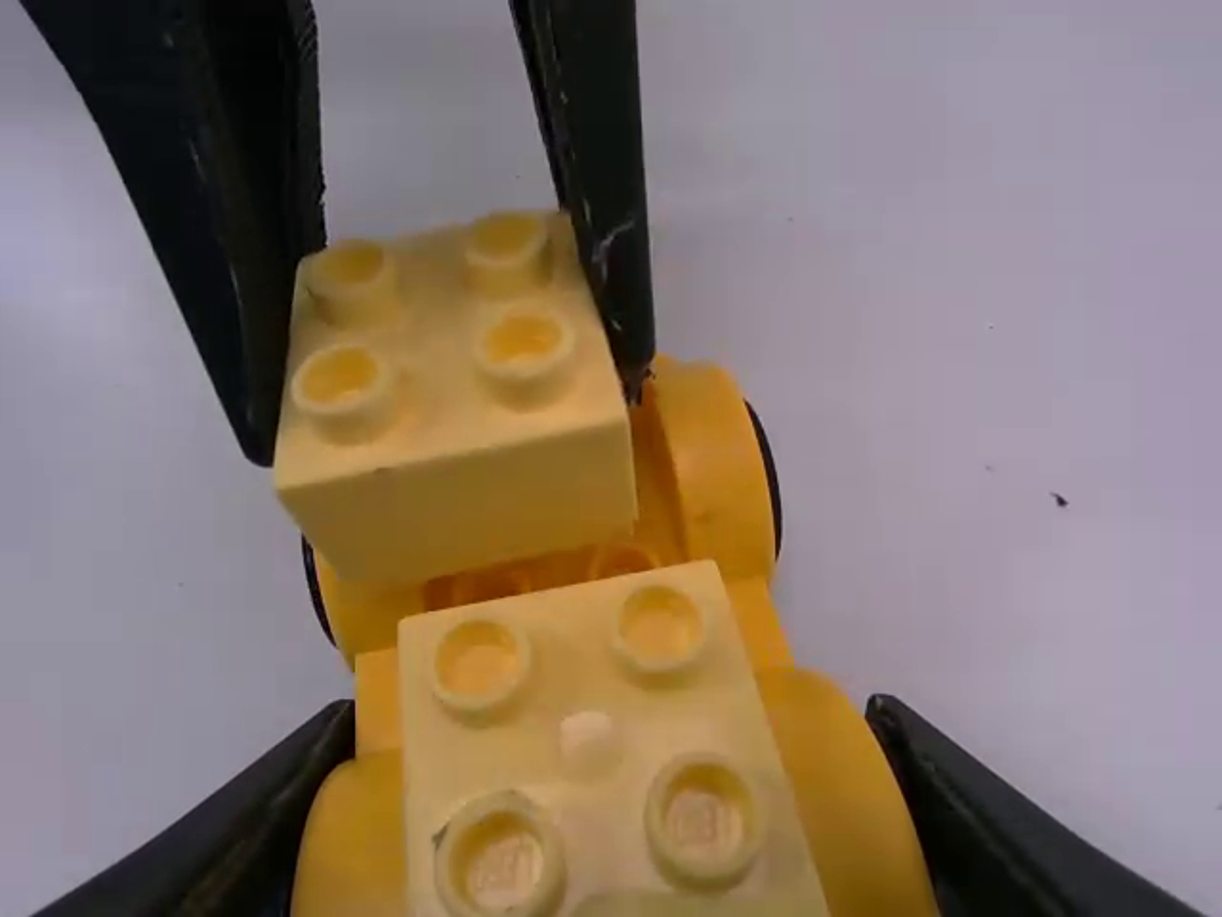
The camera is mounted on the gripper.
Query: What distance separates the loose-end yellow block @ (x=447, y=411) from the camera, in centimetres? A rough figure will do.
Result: Roughly 7 cm.
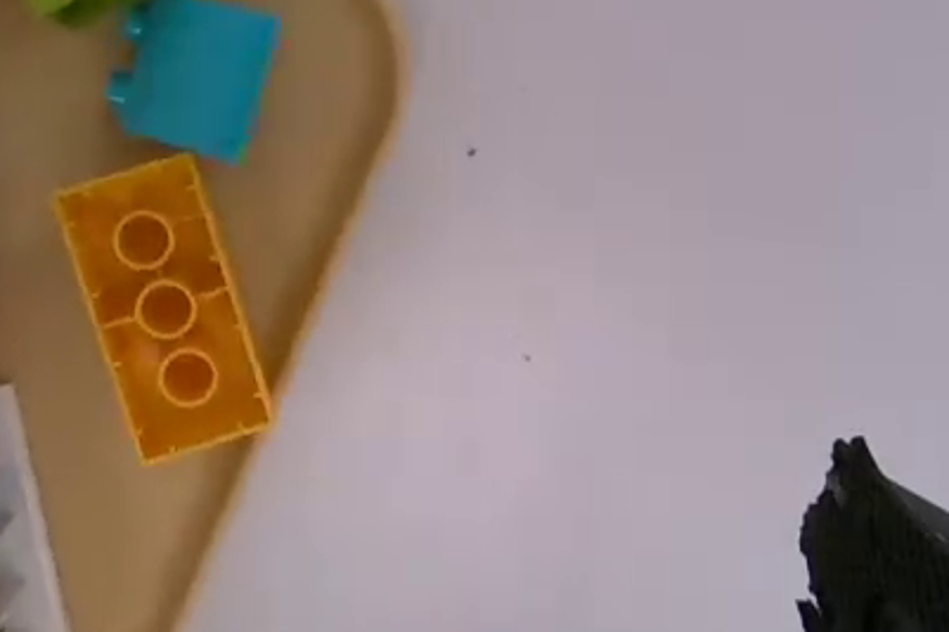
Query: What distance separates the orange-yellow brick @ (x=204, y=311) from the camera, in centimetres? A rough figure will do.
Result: Roughly 21 cm.
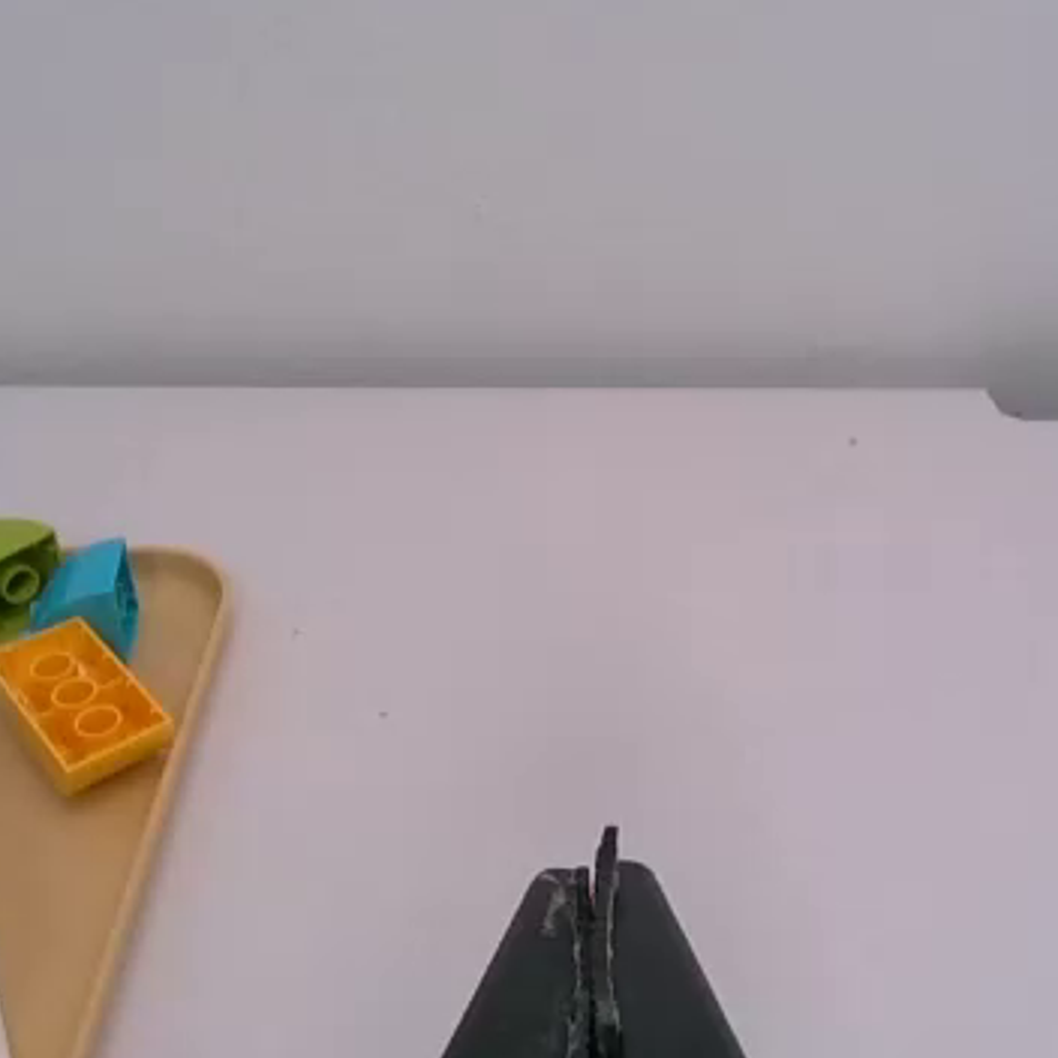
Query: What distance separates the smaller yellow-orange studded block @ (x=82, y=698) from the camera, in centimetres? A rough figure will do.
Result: Roughly 35 cm.
